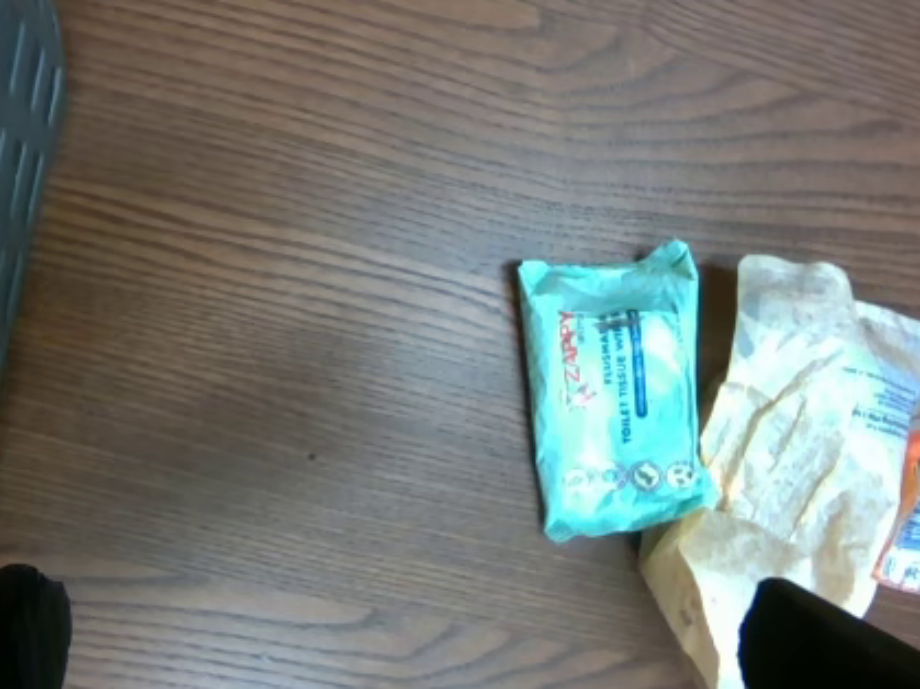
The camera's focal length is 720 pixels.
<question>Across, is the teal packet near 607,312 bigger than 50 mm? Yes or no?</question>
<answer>yes</answer>
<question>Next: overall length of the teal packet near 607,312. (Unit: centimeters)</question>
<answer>about 12 cm</answer>
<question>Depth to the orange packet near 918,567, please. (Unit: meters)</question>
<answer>about 0.31 m</answer>
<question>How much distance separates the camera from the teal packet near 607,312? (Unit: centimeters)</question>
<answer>about 31 cm</answer>
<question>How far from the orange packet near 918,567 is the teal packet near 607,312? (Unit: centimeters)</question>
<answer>about 18 cm</answer>
